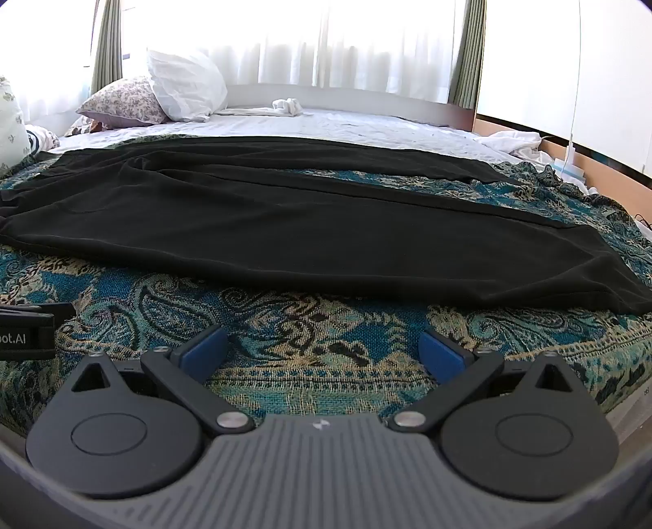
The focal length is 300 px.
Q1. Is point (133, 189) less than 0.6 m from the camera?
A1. yep

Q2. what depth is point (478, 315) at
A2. Somewhere near 16.9 cm.

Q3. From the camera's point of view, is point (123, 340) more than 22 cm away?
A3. nope

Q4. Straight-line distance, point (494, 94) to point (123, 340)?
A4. The distance is about 176.2 cm.

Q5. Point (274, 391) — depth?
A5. 11.9 cm or so.

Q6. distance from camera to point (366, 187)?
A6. Estimated at 35.5 cm.

